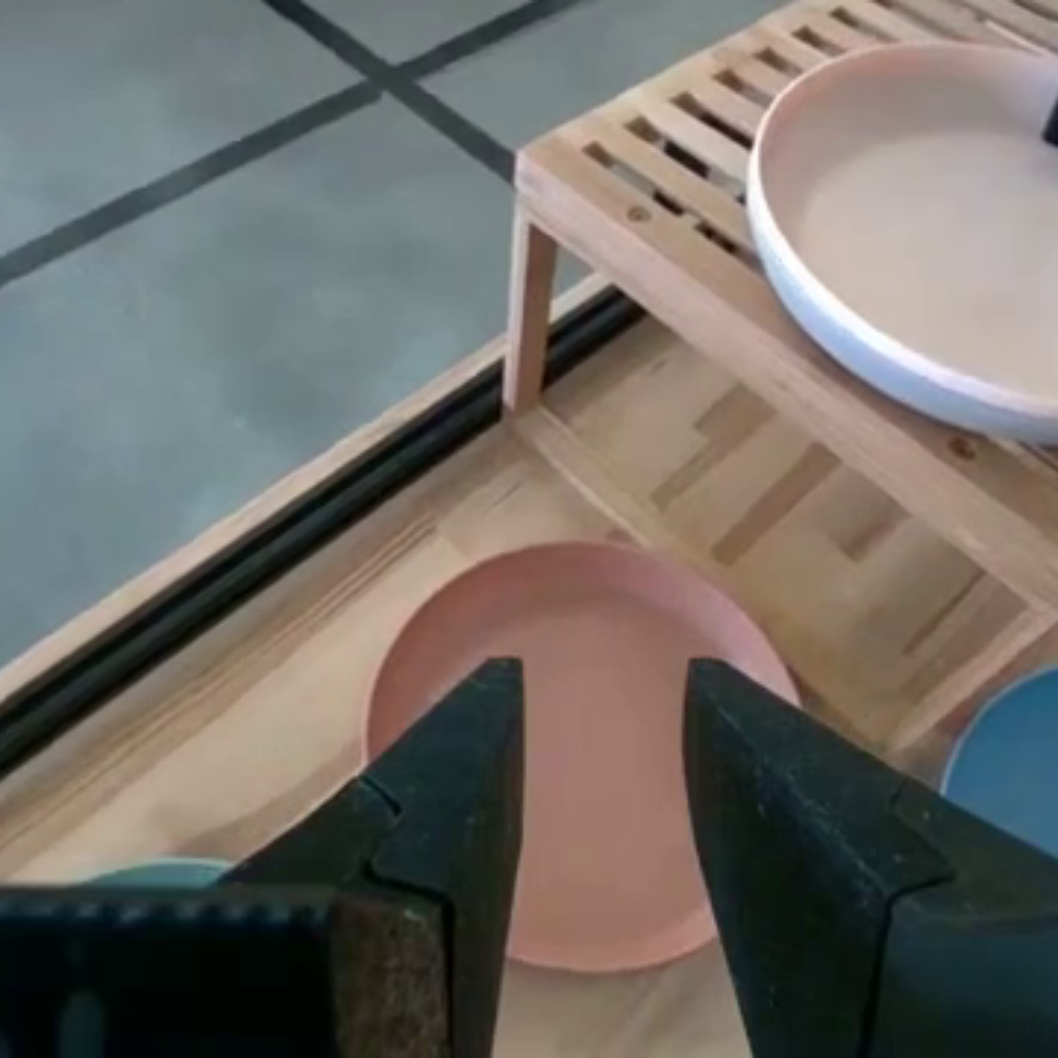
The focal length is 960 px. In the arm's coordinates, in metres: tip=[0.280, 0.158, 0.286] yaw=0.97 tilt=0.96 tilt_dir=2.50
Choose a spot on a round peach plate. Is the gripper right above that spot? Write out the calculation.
Round peach plate: at (598, 612)
Where the gripper would land: (520, 1048)
Offset right in the picture ≈ 0.036 m
Offset up in the picture ≈ 0.183 m
Picture right, in the arm's axes = (cos(yaw), sin(yaw)) = (cos(0.97), sin(0.97)) = (0.565, 0.825)
Picture up, in the arm's axes = (-sin(yaw), cos(yaw)) = (-0.825, 0.565)
Move = offset right · picture right + offset up · picture up = 0.036 · (0.565, 0.825) + 0.183 · (-0.825, 0.565) = (-0.131, 0.133) m
Goal = tip + move = (0.280, 0.158) + (-0.131, 0.133) = (0.149, 0.291) m
Distance to move = √((-0.131)² + 0.133²) = 0.187 m
Lined up (within 0.02 m)? 0.187 ≥ 0.02, so no
